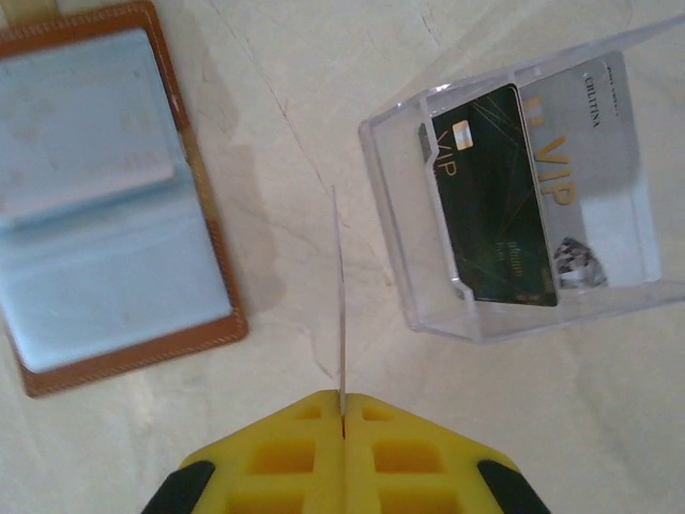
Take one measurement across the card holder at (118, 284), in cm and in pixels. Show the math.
Real size: about 15.6 cm
Opposite edges: (43, 22), (139, 366)
Apparent size = sqrt((139 - 43)^2 + (366 - 22)^2) = 357 px
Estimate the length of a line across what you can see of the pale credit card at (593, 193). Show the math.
Real size: about 8.5 cm
Opposite edges: (571, 69), (610, 285)
Apparent size = sqrt((610 - 571)^2 + (285 - 69)^2) = 219 px
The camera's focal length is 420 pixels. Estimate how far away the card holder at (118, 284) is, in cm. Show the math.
Distance from the camera = focal length * real size / apparent size = 420 * 15.6 / 357 = 18.4 cm
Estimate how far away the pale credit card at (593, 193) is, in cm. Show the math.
Distance from the camera = focal length * real size / apparent size = 420 * 8.5 / 219 = 16.3 cm
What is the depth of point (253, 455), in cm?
6.7
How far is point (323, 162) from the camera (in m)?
0.201
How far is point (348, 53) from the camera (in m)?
0.197
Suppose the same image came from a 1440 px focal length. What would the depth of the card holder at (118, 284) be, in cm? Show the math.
Distance from the camera = focal length * real size / apparent size = 1440 * 15.6 / 357 = 62.9 cm
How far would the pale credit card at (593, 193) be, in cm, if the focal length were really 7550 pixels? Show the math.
Distance from the camera = focal length * real size / apparent size = 7550 * 8.5 / 219 = 293.0 cm
